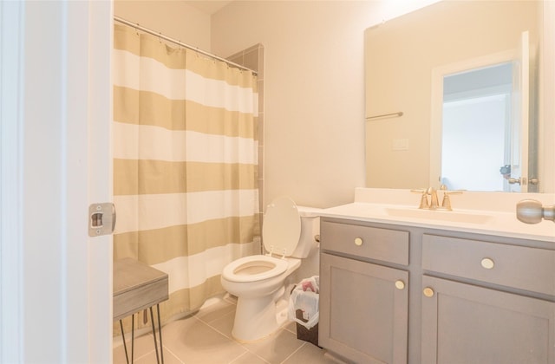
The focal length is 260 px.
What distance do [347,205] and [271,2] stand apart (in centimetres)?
176

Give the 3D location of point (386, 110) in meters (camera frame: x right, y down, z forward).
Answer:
(0.67, -0.44, 1.58)

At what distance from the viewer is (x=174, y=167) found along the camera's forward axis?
1.71 meters

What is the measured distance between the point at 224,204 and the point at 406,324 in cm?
139

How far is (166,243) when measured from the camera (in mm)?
1679

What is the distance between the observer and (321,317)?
1.34 m

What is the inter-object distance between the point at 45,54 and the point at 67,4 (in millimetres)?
84

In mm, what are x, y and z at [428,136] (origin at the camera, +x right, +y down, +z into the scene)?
(850, -256, 1449)

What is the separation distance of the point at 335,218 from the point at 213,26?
91.8 inches

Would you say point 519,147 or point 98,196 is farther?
point 519,147

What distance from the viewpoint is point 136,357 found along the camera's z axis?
142 centimetres

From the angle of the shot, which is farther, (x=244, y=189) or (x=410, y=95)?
(x=244, y=189)

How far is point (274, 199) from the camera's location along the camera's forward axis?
6.52ft

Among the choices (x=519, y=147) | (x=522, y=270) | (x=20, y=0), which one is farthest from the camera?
(x=519, y=147)

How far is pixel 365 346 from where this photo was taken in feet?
3.90

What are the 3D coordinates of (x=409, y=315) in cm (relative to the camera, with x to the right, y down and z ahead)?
(56, 56, 108)

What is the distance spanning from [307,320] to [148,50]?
187 centimetres

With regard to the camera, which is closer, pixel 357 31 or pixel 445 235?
pixel 445 235

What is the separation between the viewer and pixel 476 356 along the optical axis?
0.94 metres

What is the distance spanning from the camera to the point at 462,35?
134cm

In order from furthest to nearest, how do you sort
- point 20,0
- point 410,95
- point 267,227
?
1. point 267,227
2. point 410,95
3. point 20,0

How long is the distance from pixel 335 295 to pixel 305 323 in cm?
34

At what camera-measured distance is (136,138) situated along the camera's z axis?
1523 mm
